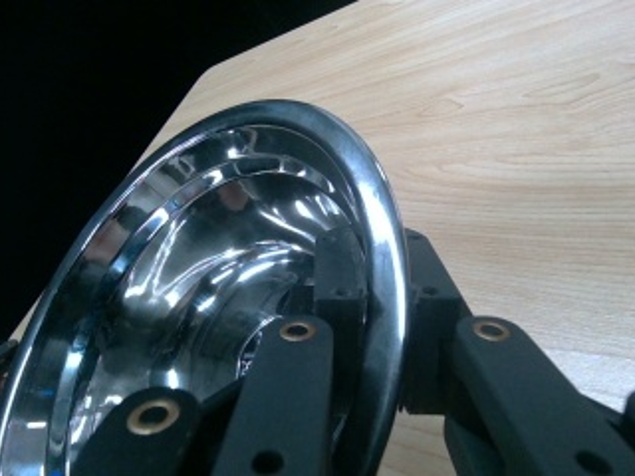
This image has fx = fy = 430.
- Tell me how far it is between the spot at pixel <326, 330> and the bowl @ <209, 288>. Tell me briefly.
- Straight line: 12.2 centimetres.
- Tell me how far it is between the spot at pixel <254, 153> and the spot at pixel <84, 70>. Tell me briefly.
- Straight line: 114.1 centimetres.
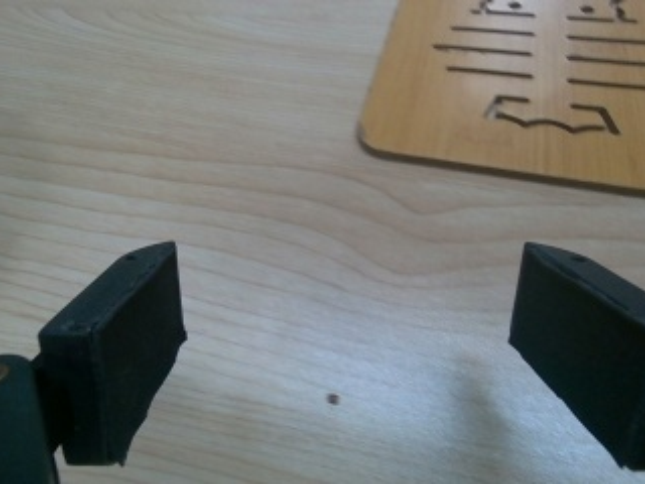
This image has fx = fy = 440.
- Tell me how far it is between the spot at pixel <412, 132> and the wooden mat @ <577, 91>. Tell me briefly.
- Straight line: 6.8 centimetres.
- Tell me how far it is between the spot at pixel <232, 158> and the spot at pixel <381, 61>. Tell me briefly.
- Straight line: 8.1 centimetres.
